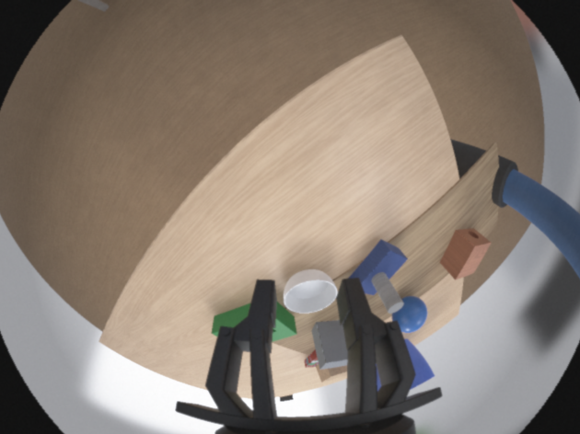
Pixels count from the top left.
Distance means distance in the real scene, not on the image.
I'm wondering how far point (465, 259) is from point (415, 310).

About 0.112 meters

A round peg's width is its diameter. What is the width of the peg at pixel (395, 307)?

About 0.020 meters

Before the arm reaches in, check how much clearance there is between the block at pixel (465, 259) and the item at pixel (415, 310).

About 0.065 meters

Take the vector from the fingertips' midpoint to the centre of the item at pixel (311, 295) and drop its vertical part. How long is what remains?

About 0.096 meters

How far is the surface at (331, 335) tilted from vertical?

About 0°

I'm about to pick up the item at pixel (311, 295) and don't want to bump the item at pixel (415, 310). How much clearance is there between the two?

About 0.139 meters

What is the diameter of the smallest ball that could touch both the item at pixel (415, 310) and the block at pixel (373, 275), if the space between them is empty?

About 0.087 meters

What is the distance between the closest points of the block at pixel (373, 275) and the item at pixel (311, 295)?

About 0.022 meters

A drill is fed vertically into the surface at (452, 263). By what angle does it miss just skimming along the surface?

About 0°

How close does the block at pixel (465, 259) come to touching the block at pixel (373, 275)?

About 0.117 meters

